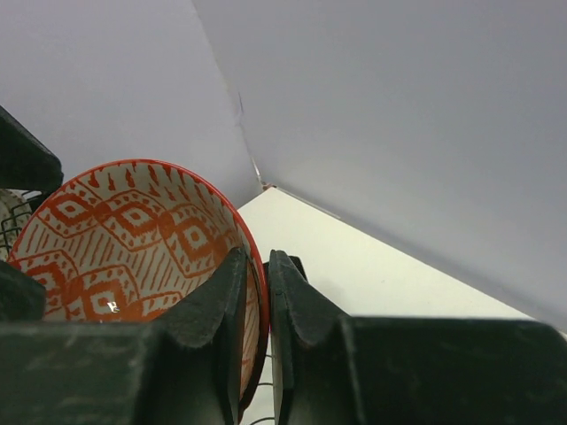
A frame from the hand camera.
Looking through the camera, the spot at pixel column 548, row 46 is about 26 cm away.
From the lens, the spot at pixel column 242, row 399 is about 11 cm away.
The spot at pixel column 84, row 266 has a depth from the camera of 17 cm.
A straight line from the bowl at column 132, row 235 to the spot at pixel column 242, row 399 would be 10 cm long.
